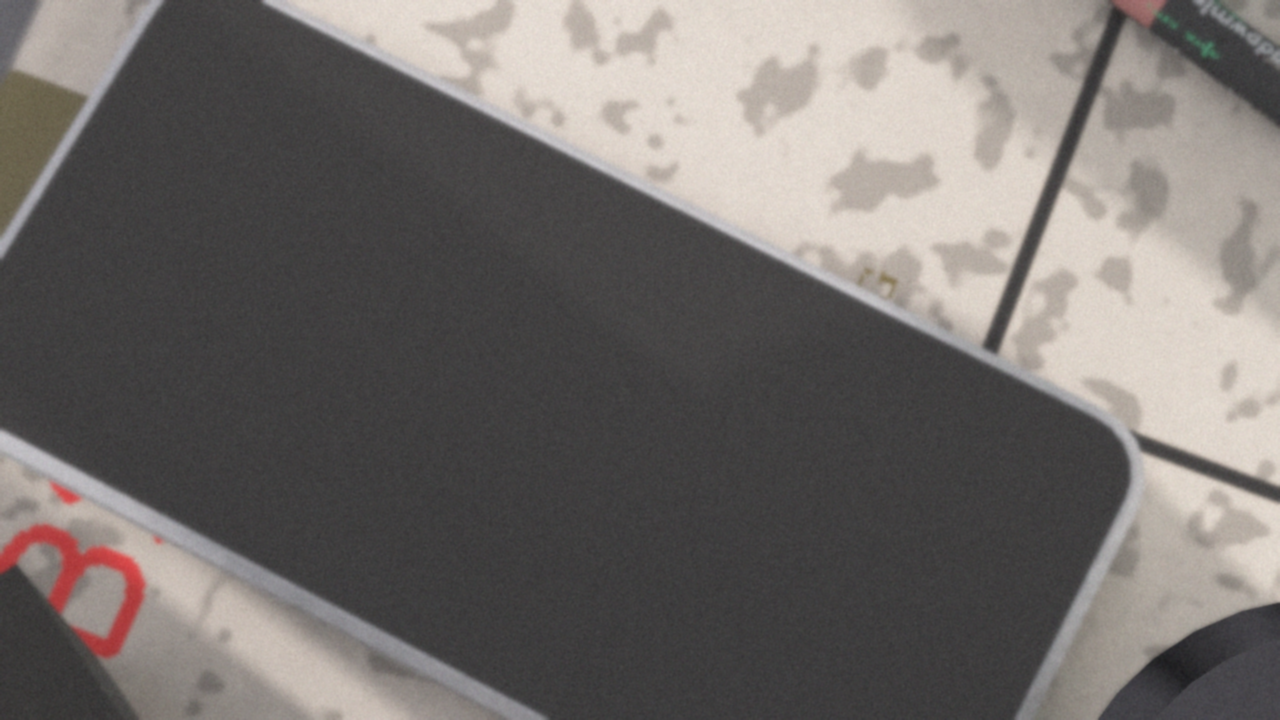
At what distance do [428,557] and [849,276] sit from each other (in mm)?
70

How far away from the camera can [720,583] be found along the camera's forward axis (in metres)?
0.41

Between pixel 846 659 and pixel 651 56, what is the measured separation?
9.1 centimetres

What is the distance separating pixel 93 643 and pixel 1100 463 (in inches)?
5.32

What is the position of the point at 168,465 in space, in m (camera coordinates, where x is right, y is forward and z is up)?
(-0.062, 0.416, -0.014)

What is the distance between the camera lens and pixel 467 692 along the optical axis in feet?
1.34

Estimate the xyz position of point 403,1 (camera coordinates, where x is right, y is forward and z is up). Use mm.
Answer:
(-33, 444, 50)

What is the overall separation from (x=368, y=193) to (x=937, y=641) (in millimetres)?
97

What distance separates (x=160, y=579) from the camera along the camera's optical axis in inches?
16.53

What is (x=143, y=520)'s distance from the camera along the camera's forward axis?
1.362 feet

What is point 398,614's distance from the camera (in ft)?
1.34

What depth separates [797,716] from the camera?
40.6 centimetres

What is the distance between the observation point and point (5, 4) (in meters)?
1.41

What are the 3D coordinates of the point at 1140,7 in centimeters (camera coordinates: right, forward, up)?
(6.9, 43.5, 4.9)

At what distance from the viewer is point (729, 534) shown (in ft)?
1.35

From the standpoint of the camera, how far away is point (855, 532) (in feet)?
1.35

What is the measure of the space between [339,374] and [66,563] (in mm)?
44
